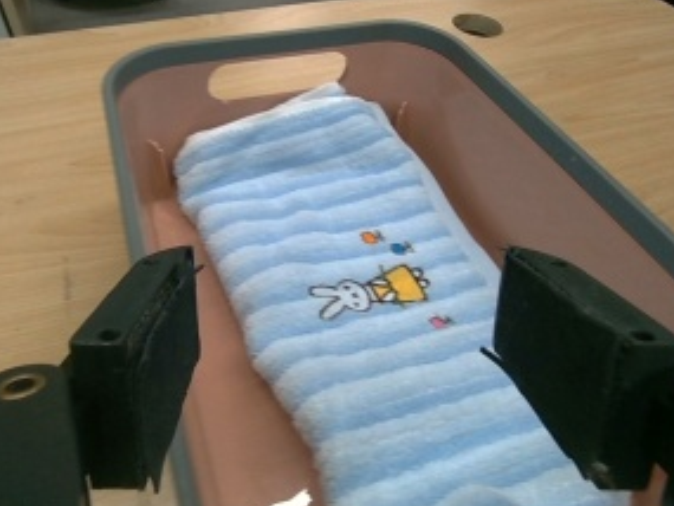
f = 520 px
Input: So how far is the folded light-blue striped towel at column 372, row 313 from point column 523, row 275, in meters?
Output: 0.151 meters
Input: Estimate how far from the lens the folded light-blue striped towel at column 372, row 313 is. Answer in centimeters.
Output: 24.2 centimeters
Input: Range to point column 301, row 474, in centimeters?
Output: 21.3 centimeters
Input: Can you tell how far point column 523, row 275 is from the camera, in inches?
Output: 3.7 inches
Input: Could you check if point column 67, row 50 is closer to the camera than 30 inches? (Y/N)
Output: Y
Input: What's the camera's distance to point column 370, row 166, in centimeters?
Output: 30.1 centimeters
